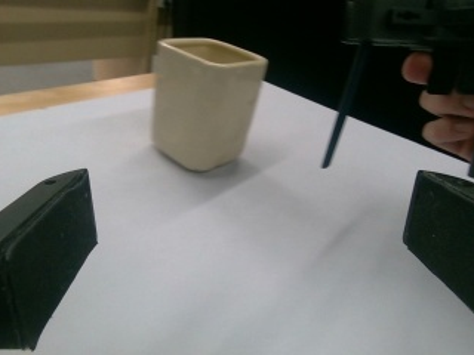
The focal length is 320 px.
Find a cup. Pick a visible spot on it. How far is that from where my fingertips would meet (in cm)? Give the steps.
Where the fingertips would meet: at (244, 183), depth ≈ 11.2 cm
Cup: at (208, 71), depth ≈ 26.0 cm
Ahead = object depth - fingertip depth = 26.0 - 11.2 = 14.8 cm
Right of the fingertips ≈ -1.6 cm
Down from the fingertips ≈ -8.8 cm
Distance = √(ahead² + right² + down²) = √(14.8² + (-1.6)² + (-8.8)²) = 17.3 cm
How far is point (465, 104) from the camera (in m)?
0.21
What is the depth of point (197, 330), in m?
0.19
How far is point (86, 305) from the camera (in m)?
0.19
